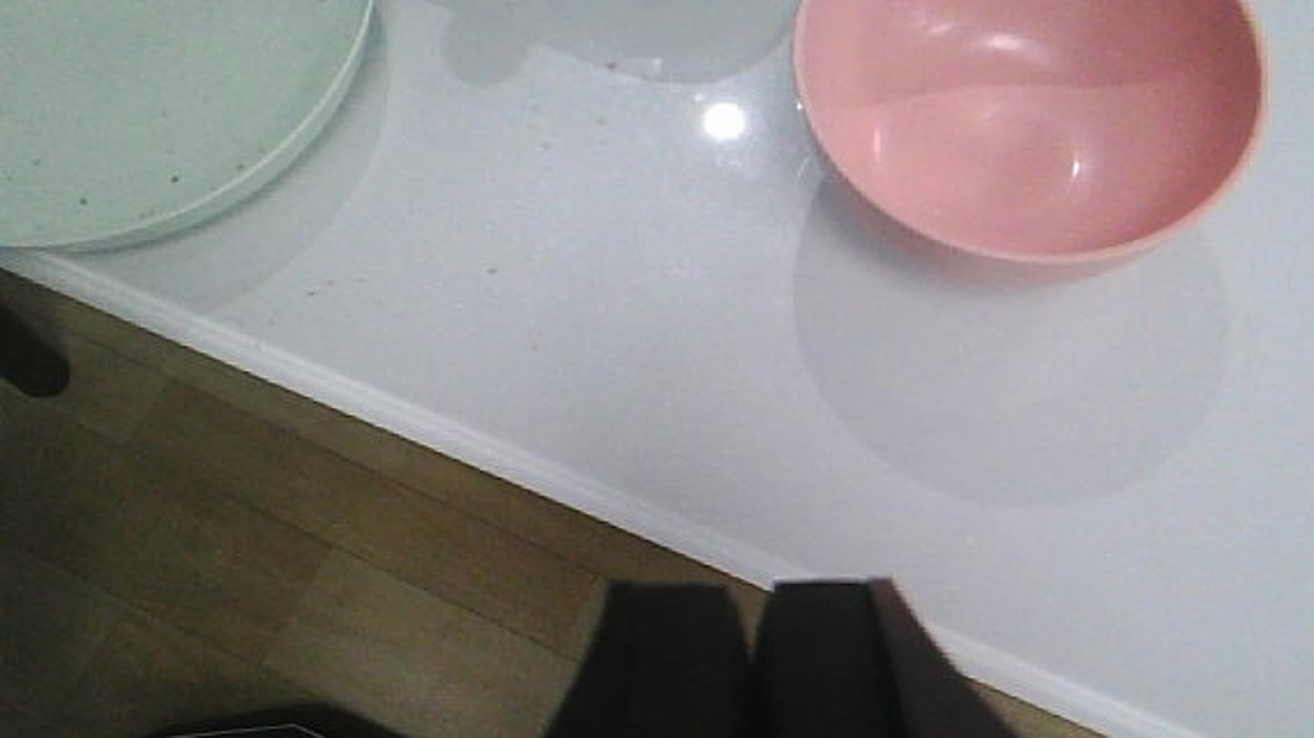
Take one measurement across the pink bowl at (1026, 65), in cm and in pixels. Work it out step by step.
True size ≈ 13.2 cm
Opposite edges: (796, 45), (1262, 92)
Size in pixels = √((1262 - 796)² + (92 - 45)²) = 468 px
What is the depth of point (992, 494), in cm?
33.8
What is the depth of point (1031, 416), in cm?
34.8
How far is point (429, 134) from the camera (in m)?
0.385
